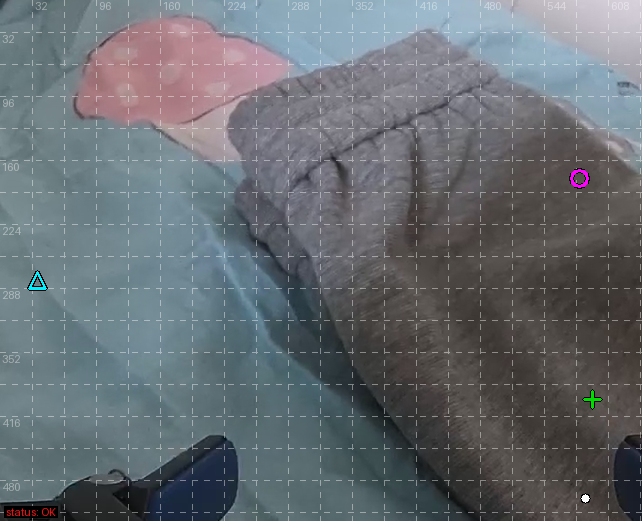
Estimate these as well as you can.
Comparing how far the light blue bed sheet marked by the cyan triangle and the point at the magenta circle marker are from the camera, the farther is the point at the magenta circle marker.
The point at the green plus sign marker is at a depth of 22.6 cm.
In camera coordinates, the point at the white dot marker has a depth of 19.9 cm.
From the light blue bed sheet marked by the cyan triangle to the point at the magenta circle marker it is 25.4 cm.
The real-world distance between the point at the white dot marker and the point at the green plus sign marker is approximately 4.2 cm.
